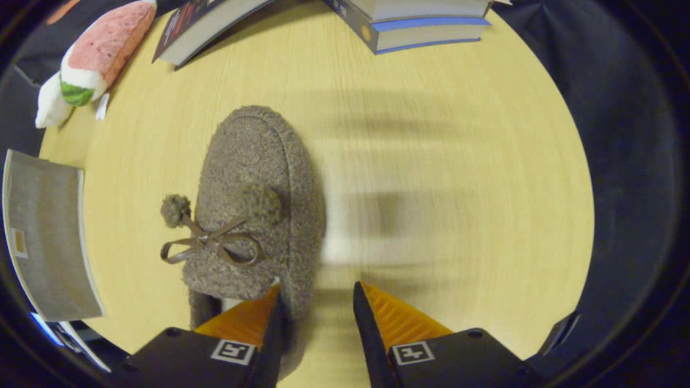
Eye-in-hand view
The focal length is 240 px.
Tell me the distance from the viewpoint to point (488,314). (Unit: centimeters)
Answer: 15.4
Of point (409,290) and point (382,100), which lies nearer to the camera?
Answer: point (409,290)
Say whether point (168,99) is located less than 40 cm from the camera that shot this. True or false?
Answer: true
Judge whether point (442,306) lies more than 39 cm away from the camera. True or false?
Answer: false
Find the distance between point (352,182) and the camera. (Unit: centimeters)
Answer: 17.6
